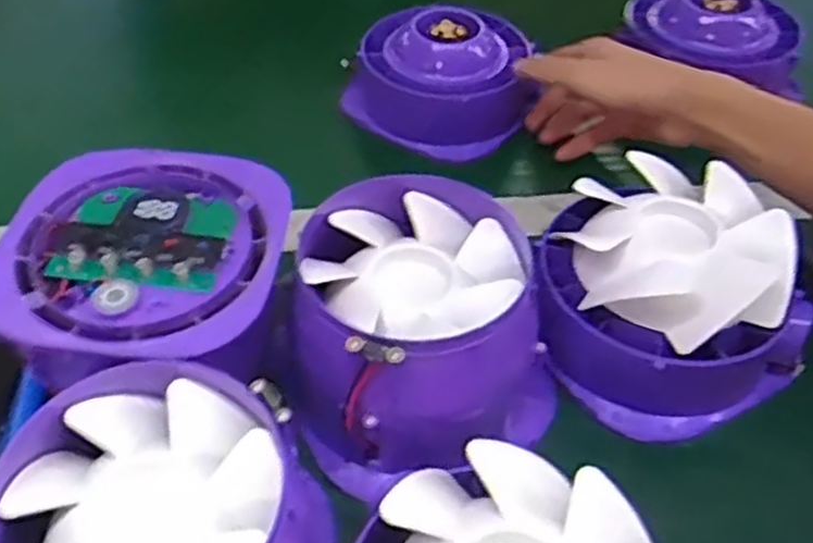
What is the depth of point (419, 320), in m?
0.391
